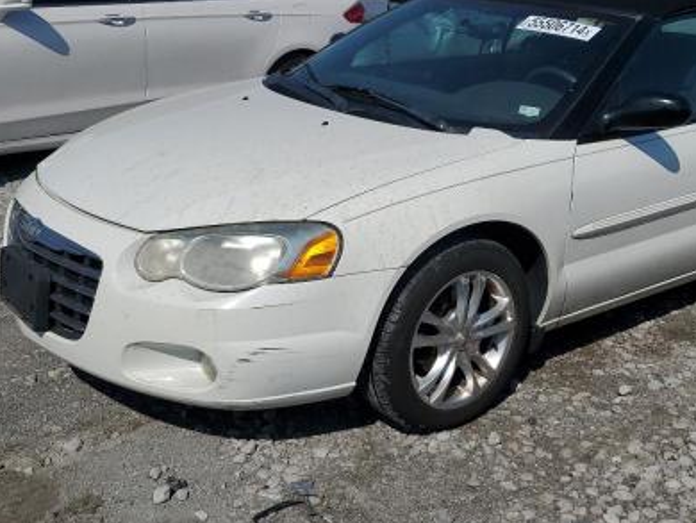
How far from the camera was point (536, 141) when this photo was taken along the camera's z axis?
326 centimetres

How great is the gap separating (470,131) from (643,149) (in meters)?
0.71

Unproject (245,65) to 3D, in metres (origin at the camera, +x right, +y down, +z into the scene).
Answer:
(-0.72, -1.39, 6.64)

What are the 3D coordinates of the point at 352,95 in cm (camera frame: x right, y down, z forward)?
(2, -67, 375)

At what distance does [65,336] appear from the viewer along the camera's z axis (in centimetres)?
308

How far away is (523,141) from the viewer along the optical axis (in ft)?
10.7

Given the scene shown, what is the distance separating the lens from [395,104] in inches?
141

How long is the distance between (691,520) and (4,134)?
4543 millimetres

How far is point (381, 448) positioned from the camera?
10.4ft

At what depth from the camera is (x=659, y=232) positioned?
366 cm

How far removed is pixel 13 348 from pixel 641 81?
2692 mm

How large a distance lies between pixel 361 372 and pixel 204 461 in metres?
0.59

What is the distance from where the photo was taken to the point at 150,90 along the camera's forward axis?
6308mm

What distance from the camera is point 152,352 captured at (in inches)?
115

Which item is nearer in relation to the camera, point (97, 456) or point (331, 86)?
point (97, 456)

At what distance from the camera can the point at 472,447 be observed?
3.20m

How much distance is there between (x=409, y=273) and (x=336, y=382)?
0.41 meters

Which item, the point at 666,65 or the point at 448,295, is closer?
the point at 448,295

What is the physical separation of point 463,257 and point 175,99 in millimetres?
1755

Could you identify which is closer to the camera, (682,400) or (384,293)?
(384,293)

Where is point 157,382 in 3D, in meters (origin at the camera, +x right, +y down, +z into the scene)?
(-0.58, 0.37, 2.93)
